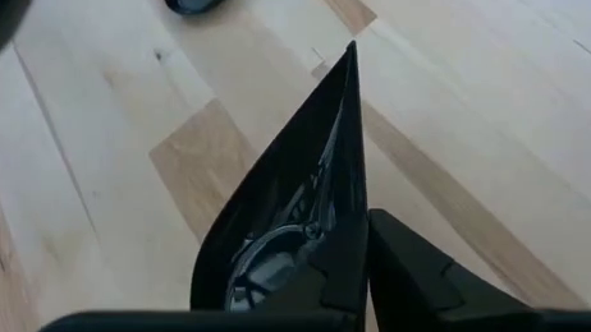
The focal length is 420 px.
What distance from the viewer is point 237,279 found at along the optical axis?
0.122 metres

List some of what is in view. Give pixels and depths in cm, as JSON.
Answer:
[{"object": "pointed plate", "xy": [289, 212], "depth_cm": 12.0}]

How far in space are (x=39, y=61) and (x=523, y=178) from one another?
0.291m

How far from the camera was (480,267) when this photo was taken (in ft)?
0.490

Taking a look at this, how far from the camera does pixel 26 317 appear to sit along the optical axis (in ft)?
0.708

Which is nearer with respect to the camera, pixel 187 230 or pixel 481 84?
pixel 481 84

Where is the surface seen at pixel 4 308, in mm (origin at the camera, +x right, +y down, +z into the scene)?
(-147, 72, 222)

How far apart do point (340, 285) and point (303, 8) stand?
183 mm

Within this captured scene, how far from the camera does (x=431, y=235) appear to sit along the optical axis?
0.159 metres

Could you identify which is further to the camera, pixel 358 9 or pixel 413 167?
pixel 358 9

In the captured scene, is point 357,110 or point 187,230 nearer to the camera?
point 357,110

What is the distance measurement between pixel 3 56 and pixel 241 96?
0.190 m

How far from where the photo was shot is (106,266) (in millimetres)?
209

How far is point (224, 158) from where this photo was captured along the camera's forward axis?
0.672ft

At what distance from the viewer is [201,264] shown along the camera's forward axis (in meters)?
0.125

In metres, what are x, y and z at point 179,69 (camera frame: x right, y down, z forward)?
(-0.063, -0.054, 0.234)

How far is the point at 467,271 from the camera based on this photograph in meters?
0.069

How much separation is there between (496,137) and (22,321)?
0.240 metres
